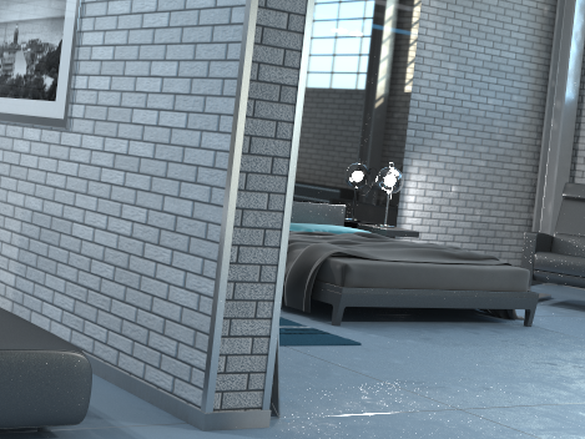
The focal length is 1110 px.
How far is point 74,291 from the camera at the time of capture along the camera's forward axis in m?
5.28

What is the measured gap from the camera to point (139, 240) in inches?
190

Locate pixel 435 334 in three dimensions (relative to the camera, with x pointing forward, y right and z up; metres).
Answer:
(7.56, 0.94, -0.76)

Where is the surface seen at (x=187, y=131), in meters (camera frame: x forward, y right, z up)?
(4.55, -0.43, 0.36)

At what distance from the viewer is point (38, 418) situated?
12.7 ft

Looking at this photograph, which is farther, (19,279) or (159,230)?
(19,279)

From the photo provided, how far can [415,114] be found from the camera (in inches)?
433

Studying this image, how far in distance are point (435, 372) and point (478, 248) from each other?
5.68 meters

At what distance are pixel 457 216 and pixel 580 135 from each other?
5.56ft

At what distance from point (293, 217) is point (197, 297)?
5.45 m

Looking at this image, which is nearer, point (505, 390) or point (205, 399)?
point (205, 399)

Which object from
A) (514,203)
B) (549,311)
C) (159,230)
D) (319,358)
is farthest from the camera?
(514,203)

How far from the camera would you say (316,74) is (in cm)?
1001

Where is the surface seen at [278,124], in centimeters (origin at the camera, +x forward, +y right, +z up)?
(439, -6, 38)

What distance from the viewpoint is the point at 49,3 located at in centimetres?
566

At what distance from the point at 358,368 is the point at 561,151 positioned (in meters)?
6.52

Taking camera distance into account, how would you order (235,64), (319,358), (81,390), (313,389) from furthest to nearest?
(319,358) > (313,389) > (235,64) > (81,390)

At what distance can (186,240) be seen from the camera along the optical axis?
4.52 metres

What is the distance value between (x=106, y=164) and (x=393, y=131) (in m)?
5.87

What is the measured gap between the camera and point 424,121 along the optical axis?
11093mm

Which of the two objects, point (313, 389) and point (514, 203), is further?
point (514, 203)

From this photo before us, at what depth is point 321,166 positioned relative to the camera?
33.4ft

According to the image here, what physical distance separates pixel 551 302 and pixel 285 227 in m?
6.42
